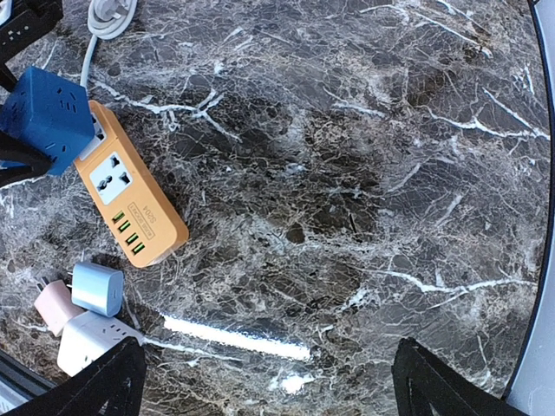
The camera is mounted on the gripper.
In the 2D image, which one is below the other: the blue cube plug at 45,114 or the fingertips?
the fingertips
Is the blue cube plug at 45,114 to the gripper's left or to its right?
left
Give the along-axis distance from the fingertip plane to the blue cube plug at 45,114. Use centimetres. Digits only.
10.4
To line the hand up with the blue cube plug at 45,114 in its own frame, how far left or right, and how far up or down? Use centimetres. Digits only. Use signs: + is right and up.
(-15.1, 7.8)
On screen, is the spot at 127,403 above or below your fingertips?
below
